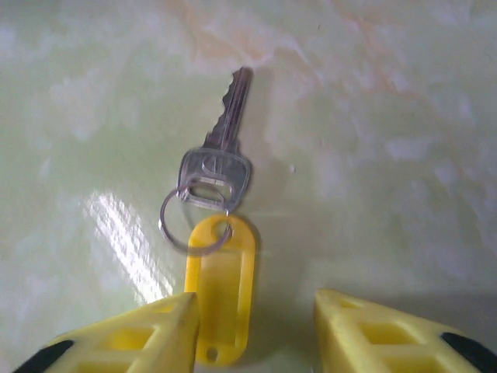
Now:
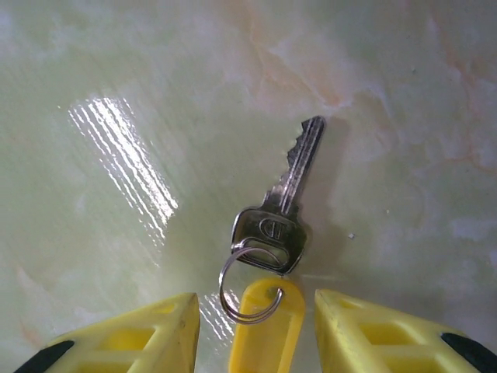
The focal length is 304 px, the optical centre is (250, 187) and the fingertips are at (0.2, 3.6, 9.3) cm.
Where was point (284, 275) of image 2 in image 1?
[230, 211]
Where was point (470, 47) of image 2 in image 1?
[359, 5]
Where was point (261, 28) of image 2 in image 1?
[195, 16]
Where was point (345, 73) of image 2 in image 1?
[263, 36]
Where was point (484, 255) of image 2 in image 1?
[431, 174]
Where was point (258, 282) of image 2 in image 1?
[205, 221]
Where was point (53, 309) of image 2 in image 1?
[5, 279]
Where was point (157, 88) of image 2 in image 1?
[116, 67]
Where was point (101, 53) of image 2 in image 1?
[75, 48]
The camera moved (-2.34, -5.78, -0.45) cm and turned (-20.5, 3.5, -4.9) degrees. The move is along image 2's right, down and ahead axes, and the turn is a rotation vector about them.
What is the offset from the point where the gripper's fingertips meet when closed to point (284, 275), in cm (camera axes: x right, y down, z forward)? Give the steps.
In image 1: (230, 211)
Lens distortion: small
Without the rotation = (230, 211) rotated by (20.5, -3.5, 4.9) degrees = (213, 97)
Shift in y = 97 - 275 = -178 px
Pixels from centre = 97 - 187 = -90 px
Depth = (focal length * move down - pixels from centre * move ahead) / shift = (304 * (-5.78) - (-90) * (-0.45)) / (-178) = (-1757.12 - 40.5) / (-178) = -1797.62 / (-178) = 10.1 cm
Right of the camera = (x - centre x) * depth / focal length = (284 - 250) * 10.1 / 304 = 1.1 cm
Down from the camera = (y - centre y) * depth / focal length = (275 - 187) * 10.1 / 304 = 2.9 cm
From the fingertips = (right, down, depth) - fingertips = (1.1, 2.9, 10.1) - (0.2, 3.6, 9.3) = (0.9, -0.7, 0.8) cm
Between the fingers? maybe
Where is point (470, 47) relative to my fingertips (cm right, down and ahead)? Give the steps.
In image 1: (359, 5)
Lens distortion: small
Without the rotation = (359, 5) rotated by (20.5, -3.5, 4.9) degrees = (399, -170)
Shift in y = -170 - 47 = -217 px
Pixels from centre = -170 - 187 = -357 px
Depth = (focal length * move down - pixels from centre * move ahead) / shift = (304 * (-5.78) - (-357) * (-0.45)) / (-217) = (-1757.12 - 160.65) / (-217) = -1917.77 / (-217) = 8.8 cm
Right of the camera = (x - centre x) * depth / focal length = (470 - 250) * 8.8 / 304 = 6.4 cm
Down from the camera = (y - centre y) * depth / focal length = (47 - 187) * 8.8 / 304 = -4.1 cm
From the fingertips = (right, down, depth) - fingertips = (6.4, -4.1, 8.8) - (0.2, 3.6, 9.3) = (6.2, -7.7, -0.5) cm
Between the fingers? no
